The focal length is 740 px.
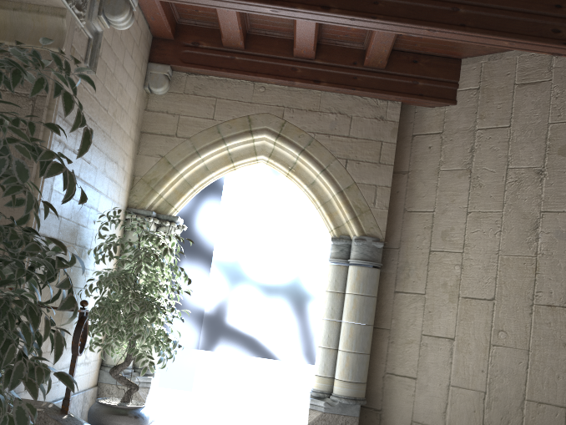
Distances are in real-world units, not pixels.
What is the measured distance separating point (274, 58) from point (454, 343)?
271 cm

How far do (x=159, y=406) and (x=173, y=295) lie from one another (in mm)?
2544

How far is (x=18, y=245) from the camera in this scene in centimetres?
198

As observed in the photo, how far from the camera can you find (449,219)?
5893 millimetres

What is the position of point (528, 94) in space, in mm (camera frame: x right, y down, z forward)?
(1878, -903, 5605)

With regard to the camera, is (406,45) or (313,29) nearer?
(313,29)

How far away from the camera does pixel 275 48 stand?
242 inches

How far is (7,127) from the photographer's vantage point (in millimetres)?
1599

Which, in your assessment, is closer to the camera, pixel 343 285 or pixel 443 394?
pixel 443 394

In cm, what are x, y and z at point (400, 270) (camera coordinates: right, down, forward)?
(98, 49, 614)

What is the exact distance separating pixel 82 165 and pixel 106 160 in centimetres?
54

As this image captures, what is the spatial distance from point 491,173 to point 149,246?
266 centimetres

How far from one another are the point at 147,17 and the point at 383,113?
205cm

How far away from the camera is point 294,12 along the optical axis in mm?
4695

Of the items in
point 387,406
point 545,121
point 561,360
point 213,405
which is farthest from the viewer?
point 213,405

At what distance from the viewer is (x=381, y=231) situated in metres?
6.06

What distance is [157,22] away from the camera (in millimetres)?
5809

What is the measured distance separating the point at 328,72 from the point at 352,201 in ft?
3.57

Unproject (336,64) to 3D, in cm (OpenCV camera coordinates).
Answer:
(45, -122, 612)

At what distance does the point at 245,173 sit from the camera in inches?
317

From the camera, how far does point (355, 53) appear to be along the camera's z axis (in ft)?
20.1

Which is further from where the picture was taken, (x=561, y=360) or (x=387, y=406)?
(x=387, y=406)

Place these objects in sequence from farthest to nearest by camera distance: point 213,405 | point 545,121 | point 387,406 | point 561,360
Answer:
point 213,405
point 387,406
point 545,121
point 561,360
